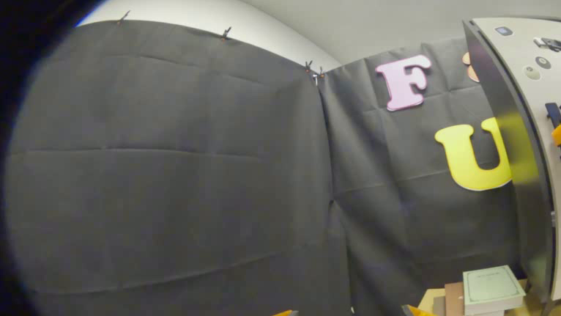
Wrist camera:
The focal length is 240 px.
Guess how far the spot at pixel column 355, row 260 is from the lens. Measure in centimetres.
Its depth is about 96.9 cm.
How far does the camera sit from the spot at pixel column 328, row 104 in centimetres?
About 132.8 cm.
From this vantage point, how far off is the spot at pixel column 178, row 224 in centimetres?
The camera is 63.1 cm from the spot at pixel column 178, row 224.
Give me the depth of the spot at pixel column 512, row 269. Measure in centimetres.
It's 48.2 cm away.
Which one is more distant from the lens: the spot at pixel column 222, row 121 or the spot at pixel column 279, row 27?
That would be the spot at pixel column 279, row 27.
